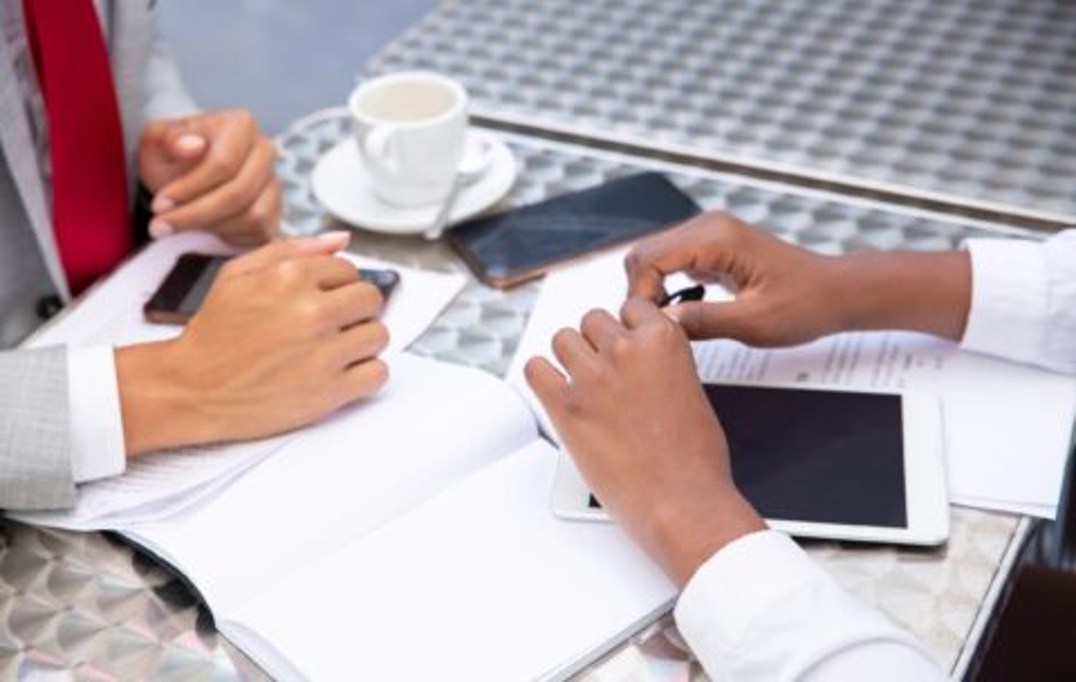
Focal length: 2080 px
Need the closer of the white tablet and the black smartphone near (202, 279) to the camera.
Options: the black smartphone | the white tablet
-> the white tablet
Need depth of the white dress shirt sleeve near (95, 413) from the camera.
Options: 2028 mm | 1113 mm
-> 1113 mm
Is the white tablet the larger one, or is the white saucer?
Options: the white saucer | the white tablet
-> the white tablet
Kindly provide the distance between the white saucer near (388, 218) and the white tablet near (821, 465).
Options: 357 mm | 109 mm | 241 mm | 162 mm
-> 357 mm
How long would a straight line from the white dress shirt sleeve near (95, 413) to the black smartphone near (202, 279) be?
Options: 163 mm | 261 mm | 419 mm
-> 163 mm
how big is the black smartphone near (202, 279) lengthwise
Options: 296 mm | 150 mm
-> 150 mm
